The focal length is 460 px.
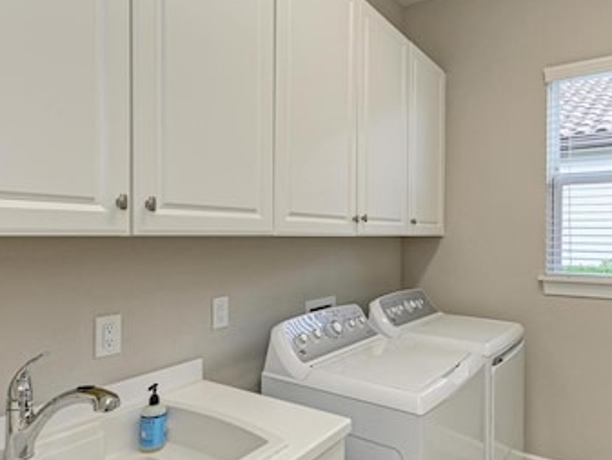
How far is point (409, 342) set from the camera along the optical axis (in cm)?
204

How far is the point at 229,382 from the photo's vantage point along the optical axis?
174cm

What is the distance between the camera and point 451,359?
69.5 inches

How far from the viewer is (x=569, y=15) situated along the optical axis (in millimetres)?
2314

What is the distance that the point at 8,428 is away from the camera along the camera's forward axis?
1087 mm

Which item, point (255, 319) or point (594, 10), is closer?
point (255, 319)

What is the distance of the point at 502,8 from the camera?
8.32 ft

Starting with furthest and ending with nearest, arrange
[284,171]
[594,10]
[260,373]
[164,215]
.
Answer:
[594,10], [260,373], [284,171], [164,215]

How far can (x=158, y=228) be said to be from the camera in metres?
1.11

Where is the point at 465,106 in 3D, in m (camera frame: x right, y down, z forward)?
(0.97, -0.74, 2.67)

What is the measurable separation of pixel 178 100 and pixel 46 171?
0.35 m

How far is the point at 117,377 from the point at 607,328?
2231 mm

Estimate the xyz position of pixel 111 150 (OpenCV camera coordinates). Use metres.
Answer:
(-0.40, -0.17, 1.01)

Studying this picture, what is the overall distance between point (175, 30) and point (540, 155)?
2.04m

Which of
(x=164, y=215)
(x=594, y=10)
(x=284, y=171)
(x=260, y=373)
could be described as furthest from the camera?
(x=594, y=10)

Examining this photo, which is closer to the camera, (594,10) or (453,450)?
(453,450)

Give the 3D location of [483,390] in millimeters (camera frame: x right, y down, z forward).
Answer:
(737, 655, 1814)

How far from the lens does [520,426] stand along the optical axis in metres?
2.27

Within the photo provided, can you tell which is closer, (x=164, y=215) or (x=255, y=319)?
(x=164, y=215)

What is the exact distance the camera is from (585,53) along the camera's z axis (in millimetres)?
2261

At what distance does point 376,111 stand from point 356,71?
0.22 metres

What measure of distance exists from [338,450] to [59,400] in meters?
0.68

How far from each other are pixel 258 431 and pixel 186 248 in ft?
2.21
